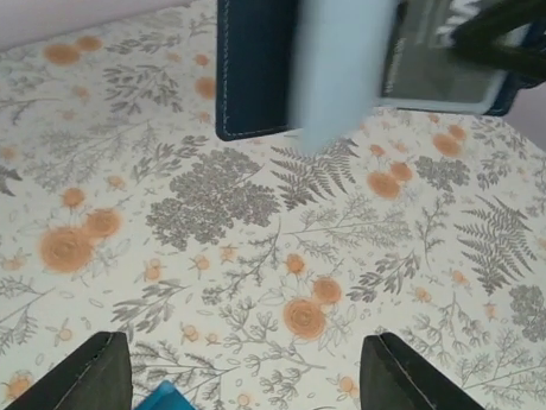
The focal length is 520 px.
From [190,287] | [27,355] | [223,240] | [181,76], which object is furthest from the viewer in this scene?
[181,76]

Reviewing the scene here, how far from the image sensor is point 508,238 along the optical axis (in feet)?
2.066

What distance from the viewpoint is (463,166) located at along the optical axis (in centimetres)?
68.9

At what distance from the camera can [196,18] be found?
0.705m

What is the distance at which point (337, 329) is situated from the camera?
1.573 ft

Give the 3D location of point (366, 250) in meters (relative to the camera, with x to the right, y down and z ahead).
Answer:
(0.096, 0.046, 0.548)

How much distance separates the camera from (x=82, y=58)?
23.05 inches

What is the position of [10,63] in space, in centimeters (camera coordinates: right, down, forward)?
(-29.4, -15.8, 54.6)

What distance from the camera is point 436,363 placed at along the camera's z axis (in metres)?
0.492

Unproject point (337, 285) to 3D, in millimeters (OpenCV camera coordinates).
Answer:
(61, 77, 509)

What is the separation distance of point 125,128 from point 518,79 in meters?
0.403

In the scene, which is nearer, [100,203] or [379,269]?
[100,203]

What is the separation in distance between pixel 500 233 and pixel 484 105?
1.371 ft

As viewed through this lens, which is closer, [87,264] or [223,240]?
[87,264]

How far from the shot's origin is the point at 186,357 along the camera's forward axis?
0.418 metres

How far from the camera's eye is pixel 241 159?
56.8 centimetres

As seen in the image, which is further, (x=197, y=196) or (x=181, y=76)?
(x=181, y=76)

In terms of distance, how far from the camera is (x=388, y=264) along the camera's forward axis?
54.6 centimetres

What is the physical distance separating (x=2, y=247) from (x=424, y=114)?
565 mm

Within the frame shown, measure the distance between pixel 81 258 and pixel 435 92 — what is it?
32.4 centimetres

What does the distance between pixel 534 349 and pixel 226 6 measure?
0.500 m

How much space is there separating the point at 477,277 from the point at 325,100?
427 mm

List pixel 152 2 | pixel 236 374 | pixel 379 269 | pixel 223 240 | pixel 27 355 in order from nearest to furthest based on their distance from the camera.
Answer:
pixel 27 355
pixel 236 374
pixel 223 240
pixel 379 269
pixel 152 2
